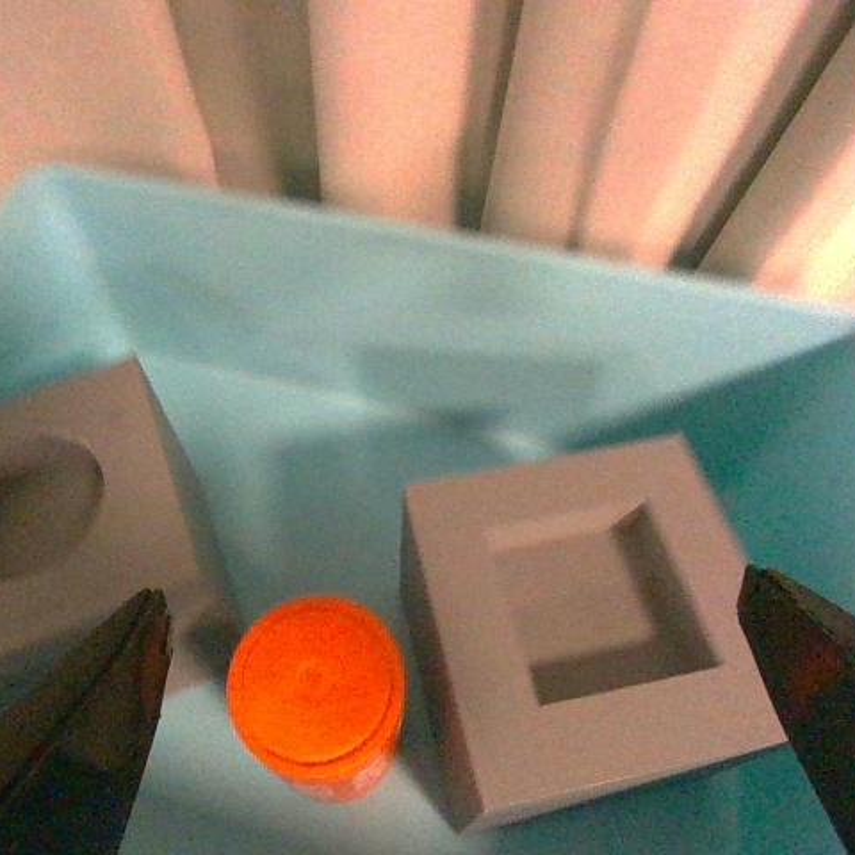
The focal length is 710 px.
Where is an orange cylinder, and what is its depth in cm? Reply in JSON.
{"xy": [316, 693], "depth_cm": 17.8}
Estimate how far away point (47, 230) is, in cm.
29.0
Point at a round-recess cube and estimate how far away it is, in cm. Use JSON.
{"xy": [18, 526], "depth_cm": 22.0}
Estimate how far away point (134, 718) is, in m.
0.09
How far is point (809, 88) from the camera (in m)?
0.21
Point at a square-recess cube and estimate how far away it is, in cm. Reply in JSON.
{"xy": [585, 613], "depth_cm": 19.6}
